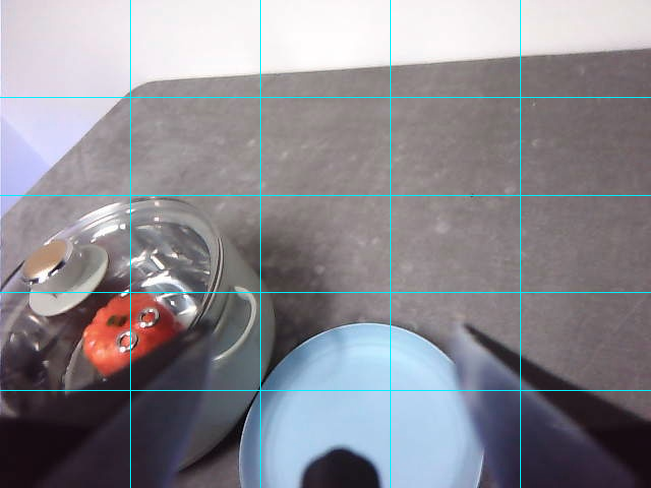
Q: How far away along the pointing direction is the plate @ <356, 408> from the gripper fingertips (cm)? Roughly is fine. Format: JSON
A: {"value_cm": 21}
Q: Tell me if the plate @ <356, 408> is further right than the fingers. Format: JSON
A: {"value": true}
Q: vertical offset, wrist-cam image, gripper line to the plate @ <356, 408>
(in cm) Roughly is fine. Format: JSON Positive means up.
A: {"up_cm": -21}
